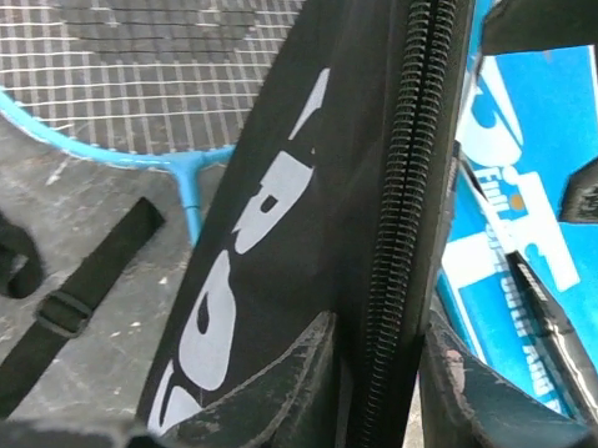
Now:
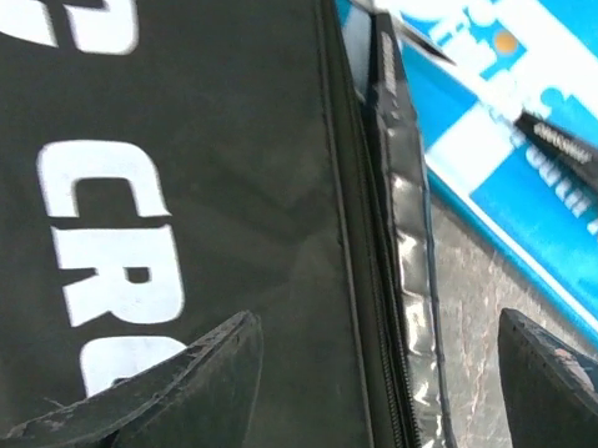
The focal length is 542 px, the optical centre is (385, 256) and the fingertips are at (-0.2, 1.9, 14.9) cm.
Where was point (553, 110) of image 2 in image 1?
[531, 259]
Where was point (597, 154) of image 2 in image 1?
[550, 299]
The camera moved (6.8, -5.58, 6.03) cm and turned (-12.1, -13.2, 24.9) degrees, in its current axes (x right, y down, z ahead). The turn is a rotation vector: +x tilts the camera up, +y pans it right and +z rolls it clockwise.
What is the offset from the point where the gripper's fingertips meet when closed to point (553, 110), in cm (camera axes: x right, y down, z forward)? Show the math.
In image 1: (531, 259)
Lens distortion: small
With the camera's turn undone = (531, 259) rotated by (12.1, 13.2, -24.9) degrees = (640, 41)
Disparity in x = 640 - 553 = 87 px
Pixels from centre = 640 - 385 = 255 px
Depth = (focal length × move right - pixels from centre × move ahead) / disparity = (542 × 6.8 - 255 × 6.03) / 87 = (3685.6 - 1537.65) / 87 = 2147.95 / 87 = 24.7 cm
Right of the camera = (x - centre x) × depth / focal length = (553 - 385) × 24.7 / 542 = 7.7 cm
Down from the camera = (y - centre y) × depth / focal length = (110 - 256) × 24.7 / 542 = -6.7 cm
Offset = (right, down, depth) - fingertips = (7.7, -6.7, 24.7) - (-0.2, 1.9, 14.9) = (7.9, -8.6, 9.8) cm
Would closing now pinch that exact spot? no
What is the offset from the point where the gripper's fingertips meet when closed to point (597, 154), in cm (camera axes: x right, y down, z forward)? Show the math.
In image 1: (550, 299)
Lens distortion: small
With the camera's turn undone = (550, 299) rotated by (12.1, 13.2, -24.9) degrees = (678, 73)
Disparity in x = 678 - 597 = 81 px
Pixels from centre = 678 - 385 = 293 px
Depth = (focal length × move right - pixels from centre × move ahead) / disparity = (542 × 6.8 - 293 × 6.03) / 81 = (3685.6 - 1766.79) / 81 = 1918.81 / 81 = 23.7 cm
Right of the camera = (x - centre x) × depth / focal length = (597 - 385) × 23.7 / 542 = 9.3 cm
Down from the camera = (y - centre y) × depth / focal length = (154 - 256) × 23.7 / 542 = -4.5 cm
Offset = (right, down, depth) - fingertips = (9.3, -4.5, 23.7) - (-0.2, 1.9, 14.9) = (9.5, -6.4, 8.8) cm
Would closing now pinch that exact spot? no
